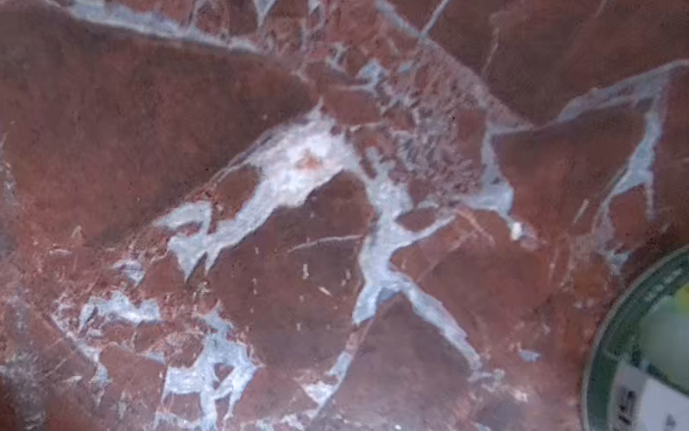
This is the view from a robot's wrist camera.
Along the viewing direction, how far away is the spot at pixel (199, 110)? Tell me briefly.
Its depth is about 14.7 centimeters.
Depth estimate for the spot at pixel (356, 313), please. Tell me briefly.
Somewhere near 16.2 centimeters.
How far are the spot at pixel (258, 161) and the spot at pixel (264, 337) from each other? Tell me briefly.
They're about 4.3 centimeters apart.
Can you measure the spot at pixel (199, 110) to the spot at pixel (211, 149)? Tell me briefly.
Estimated: 0.9 centimeters.
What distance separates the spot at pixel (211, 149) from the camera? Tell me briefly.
I'd estimate 14.9 centimeters.
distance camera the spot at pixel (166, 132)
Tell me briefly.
Approximately 14.6 centimeters.
